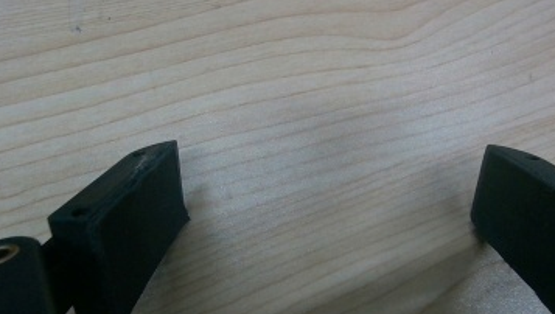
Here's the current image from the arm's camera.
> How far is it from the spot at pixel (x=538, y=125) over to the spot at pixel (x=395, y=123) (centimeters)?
Approx. 4.9 cm.
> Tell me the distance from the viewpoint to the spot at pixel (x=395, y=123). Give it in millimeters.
Approx. 111 mm.
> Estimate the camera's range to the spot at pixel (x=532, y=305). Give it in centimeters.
Approx. 8.6 cm.
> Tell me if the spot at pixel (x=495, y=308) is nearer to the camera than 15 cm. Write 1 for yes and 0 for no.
1
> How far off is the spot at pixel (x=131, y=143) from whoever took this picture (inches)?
Approx. 4.4 in.
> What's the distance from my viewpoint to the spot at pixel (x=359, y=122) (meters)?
Approx. 0.112 m.
